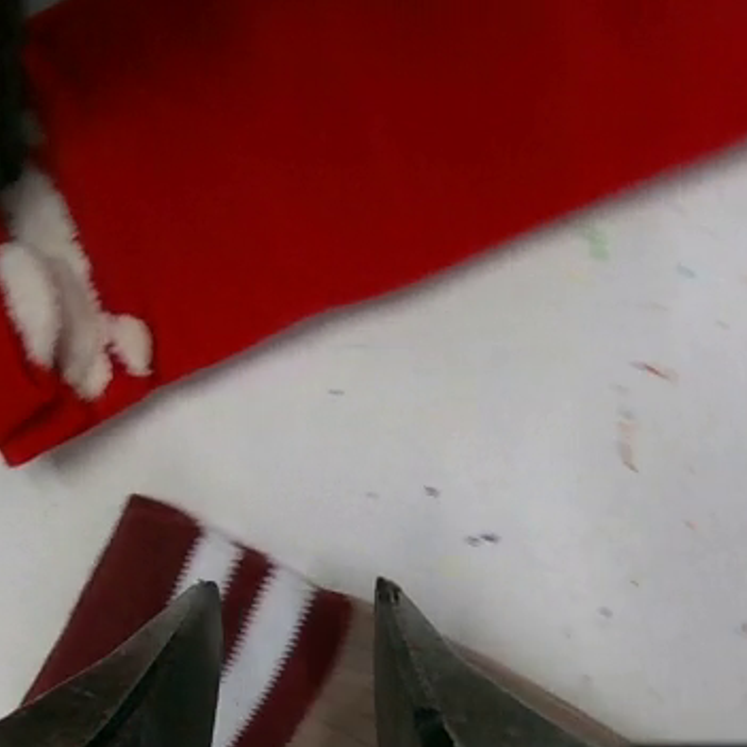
the maroon-and-white striped cuff distance from fingertips (cm): 4.6
the bright red fabric sock at (267,162) left/right from fingers (cm; count right as positive): -0.8
